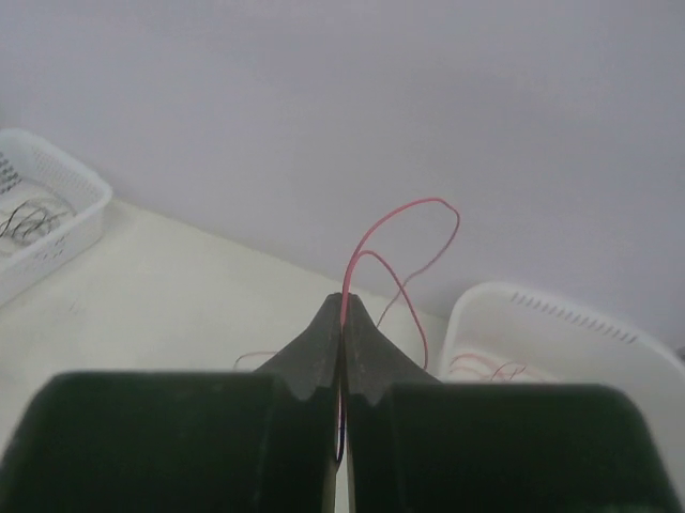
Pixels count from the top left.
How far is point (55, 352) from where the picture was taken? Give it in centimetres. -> 59.8 cm.
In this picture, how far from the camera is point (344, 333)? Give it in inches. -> 4.2 in.
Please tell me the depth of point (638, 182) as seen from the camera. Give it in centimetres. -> 44.5 cm.
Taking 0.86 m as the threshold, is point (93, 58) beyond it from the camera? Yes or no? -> No.
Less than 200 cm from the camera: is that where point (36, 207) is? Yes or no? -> Yes.
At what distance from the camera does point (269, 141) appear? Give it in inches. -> 22.4 in.
